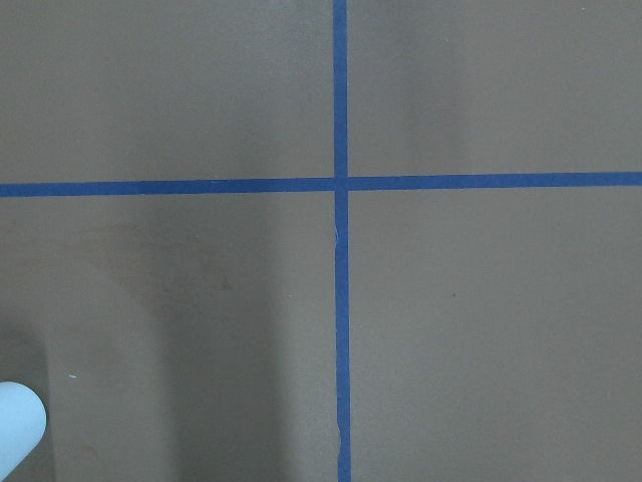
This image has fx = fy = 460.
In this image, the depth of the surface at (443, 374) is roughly 13.7 inches.
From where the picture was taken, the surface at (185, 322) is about 13.8 inches away.
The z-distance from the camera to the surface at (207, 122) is 13.5 inches.
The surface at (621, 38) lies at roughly 13.1 inches from the camera.
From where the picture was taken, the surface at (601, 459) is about 13.7 inches away.
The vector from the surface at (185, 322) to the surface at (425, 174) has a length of 8.3 inches.
